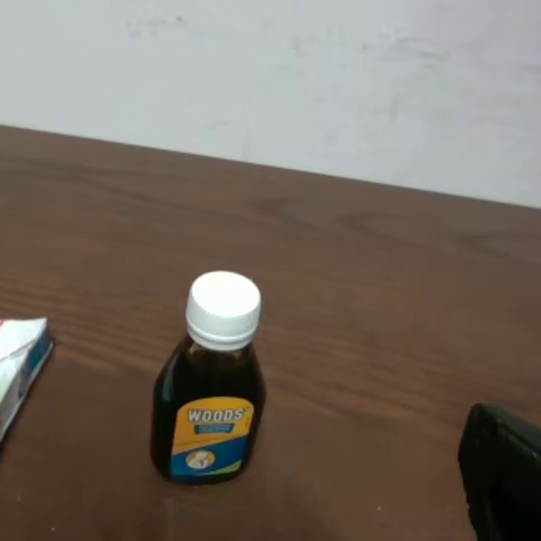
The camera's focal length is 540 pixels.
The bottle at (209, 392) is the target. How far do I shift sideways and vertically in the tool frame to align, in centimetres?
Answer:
right by 0.7 centimetres, down by 8.7 centimetres
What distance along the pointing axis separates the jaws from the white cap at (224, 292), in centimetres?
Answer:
11.9 centimetres
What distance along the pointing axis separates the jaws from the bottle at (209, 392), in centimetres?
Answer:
10.9 centimetres
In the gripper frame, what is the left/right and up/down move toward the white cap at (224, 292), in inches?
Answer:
right by 0.5 inches, down by 1.7 inches
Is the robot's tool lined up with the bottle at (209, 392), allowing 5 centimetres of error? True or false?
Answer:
false
